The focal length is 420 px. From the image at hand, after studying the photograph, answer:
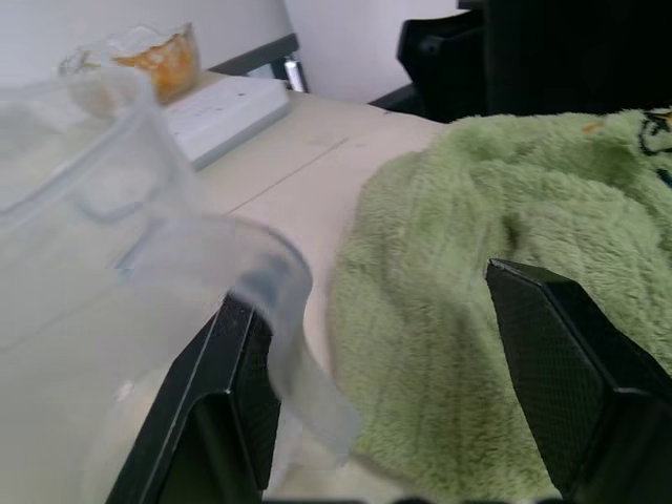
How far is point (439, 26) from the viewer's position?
0.745m

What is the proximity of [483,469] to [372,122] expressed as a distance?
0.262 m

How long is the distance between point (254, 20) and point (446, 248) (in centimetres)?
78.9

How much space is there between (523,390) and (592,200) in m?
0.073

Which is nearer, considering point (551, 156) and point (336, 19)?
point (551, 156)

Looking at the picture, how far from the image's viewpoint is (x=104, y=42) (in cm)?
50.8

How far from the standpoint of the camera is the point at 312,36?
808mm

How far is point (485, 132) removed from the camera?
0.161 m

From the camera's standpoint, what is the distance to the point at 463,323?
0.113 meters

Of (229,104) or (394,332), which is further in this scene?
(229,104)

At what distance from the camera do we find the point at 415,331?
4.78 inches

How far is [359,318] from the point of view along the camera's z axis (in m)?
0.139

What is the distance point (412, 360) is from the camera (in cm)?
11.8

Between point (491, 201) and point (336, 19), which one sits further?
point (336, 19)

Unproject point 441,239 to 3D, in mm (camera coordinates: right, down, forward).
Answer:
(35, -3, 131)

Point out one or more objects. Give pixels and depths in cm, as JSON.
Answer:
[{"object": "green cloth", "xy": [473, 263], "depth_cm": 12.9}]

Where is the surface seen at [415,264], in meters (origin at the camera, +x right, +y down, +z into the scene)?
(0.026, 0.004, 0.129)

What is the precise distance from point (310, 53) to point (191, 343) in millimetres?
862
